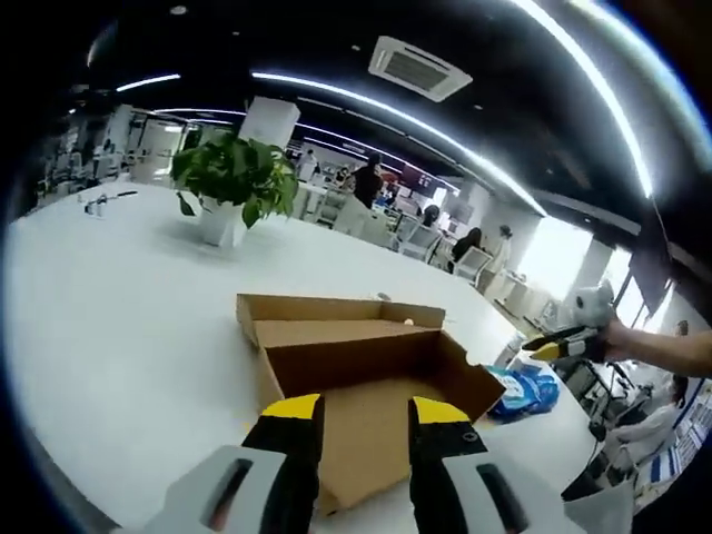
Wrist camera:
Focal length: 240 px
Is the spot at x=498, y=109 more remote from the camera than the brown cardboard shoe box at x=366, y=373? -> yes
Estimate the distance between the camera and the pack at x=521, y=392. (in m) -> about 0.372 metres
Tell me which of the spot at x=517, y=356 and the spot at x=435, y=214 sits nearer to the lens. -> the spot at x=517, y=356
